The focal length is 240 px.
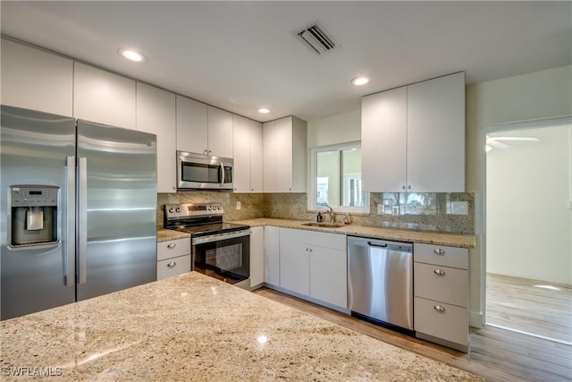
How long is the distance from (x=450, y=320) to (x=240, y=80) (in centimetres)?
283

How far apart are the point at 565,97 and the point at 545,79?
8.6 inches

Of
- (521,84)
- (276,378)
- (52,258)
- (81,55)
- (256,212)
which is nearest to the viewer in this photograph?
(276,378)

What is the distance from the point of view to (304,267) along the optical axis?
2.94 meters

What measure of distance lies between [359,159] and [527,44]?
1.84 m

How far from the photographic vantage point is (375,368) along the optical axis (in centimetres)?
61

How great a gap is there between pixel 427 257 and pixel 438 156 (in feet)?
3.12

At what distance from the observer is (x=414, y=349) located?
2.06 meters

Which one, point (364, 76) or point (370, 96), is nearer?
point (364, 76)

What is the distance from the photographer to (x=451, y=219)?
8.23 ft

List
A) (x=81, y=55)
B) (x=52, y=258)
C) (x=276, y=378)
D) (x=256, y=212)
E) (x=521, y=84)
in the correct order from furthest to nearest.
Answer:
(x=256, y=212) > (x=521, y=84) > (x=81, y=55) > (x=52, y=258) > (x=276, y=378)

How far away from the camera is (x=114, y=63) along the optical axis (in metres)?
2.02

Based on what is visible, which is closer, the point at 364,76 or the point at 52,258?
the point at 52,258

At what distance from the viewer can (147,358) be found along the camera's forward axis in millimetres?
656

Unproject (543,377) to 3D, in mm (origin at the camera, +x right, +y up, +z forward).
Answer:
(1880, -1356, 1759)

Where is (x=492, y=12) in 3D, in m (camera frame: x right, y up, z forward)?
(1.24, 1.07, 1.44)

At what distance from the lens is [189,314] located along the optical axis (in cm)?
89

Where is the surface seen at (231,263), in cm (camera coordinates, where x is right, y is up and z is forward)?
(-63, -85, 283)

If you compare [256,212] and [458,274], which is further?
[256,212]

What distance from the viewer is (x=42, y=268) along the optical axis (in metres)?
1.54

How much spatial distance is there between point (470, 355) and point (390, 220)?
1378 mm

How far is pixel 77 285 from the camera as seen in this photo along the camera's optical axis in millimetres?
1665

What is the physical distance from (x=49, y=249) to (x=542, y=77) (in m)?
4.11
